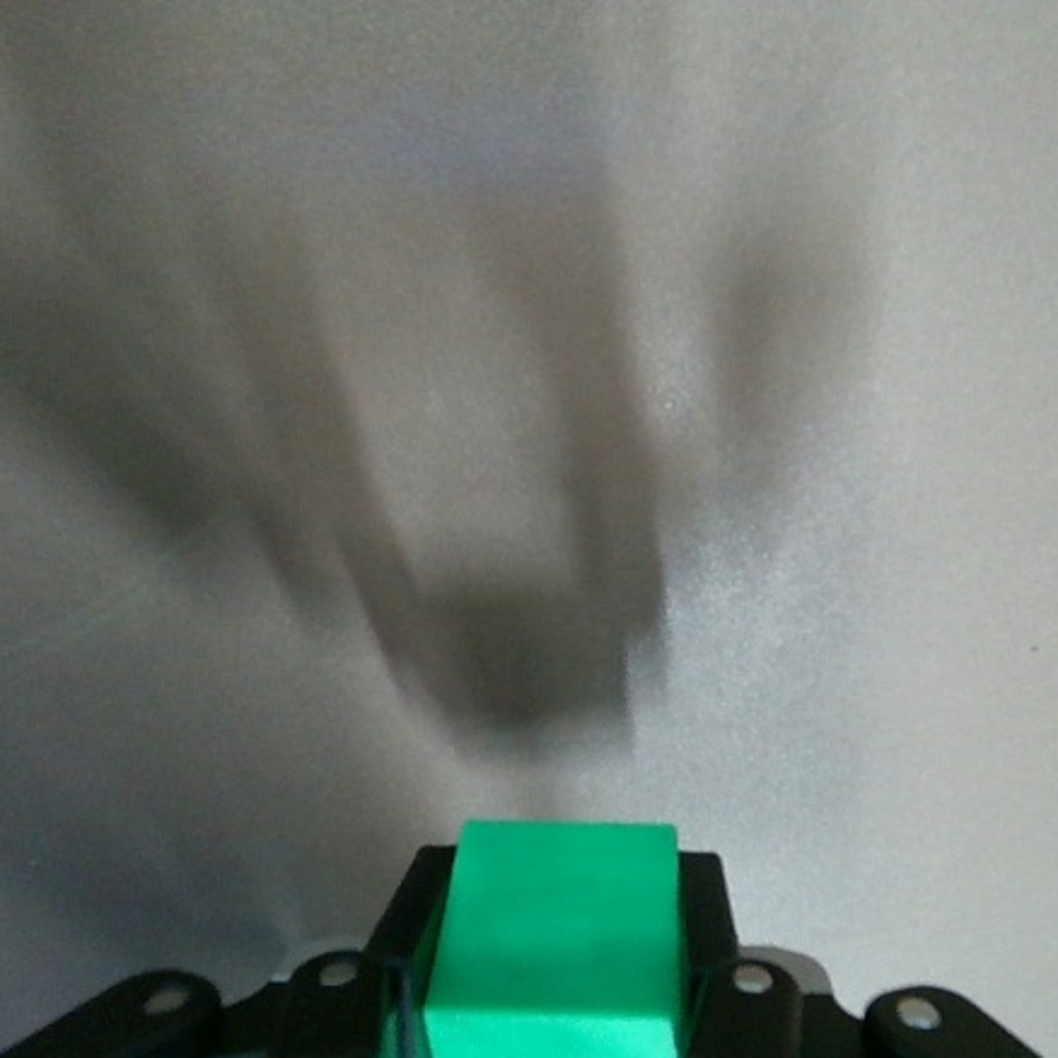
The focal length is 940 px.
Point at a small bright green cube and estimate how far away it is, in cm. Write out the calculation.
Position in the image: (556, 979)
Edge pixels: (431, 982), (682, 988)
Size in the image = √((682 − 431)² + (988 − 982)²) = 251 px
Real size ≈ 3.4 cm
Depth = focal length × real size ÷ size in the image = 940 × 3.4 ÷ 251 = 12.7 cm
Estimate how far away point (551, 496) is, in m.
0.164
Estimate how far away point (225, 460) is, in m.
0.160
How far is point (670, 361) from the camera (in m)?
0.151
